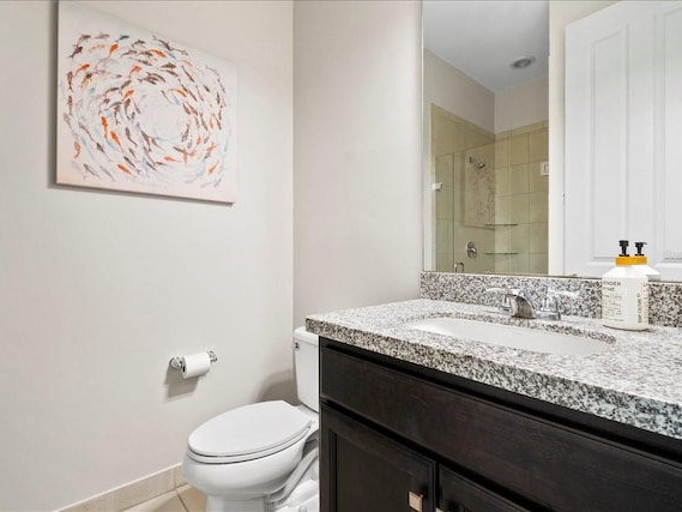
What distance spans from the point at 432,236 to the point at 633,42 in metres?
0.78

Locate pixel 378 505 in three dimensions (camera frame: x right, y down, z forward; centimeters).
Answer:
(8, 52, 74)

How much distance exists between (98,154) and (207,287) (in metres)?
0.68

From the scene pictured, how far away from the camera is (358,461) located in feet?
2.59

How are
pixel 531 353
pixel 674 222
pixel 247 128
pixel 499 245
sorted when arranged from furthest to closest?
1. pixel 247 128
2. pixel 499 245
3. pixel 674 222
4. pixel 531 353

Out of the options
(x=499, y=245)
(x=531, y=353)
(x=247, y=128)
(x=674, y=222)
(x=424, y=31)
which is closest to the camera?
(x=531, y=353)

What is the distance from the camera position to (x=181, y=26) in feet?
5.23

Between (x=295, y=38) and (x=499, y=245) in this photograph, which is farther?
(x=295, y=38)

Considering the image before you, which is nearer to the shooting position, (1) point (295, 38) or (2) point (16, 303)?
(2) point (16, 303)

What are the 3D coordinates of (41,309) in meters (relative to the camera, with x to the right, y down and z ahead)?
(-1.06, 0.19, 1.27)

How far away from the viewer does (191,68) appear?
5.24 feet

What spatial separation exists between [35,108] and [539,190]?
172 centimetres

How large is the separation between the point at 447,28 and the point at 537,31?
1.17ft

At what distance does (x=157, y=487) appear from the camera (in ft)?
4.96

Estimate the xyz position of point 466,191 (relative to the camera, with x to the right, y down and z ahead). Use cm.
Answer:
(45, -23, 128)

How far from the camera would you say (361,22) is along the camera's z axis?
5.24 feet

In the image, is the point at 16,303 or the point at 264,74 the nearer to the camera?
the point at 16,303

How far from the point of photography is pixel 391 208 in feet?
4.90

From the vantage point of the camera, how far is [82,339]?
53.2 inches

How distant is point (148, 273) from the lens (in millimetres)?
1500

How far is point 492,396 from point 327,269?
4.09ft

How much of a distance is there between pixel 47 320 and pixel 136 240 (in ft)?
1.34

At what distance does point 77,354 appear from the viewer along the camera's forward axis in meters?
1.34
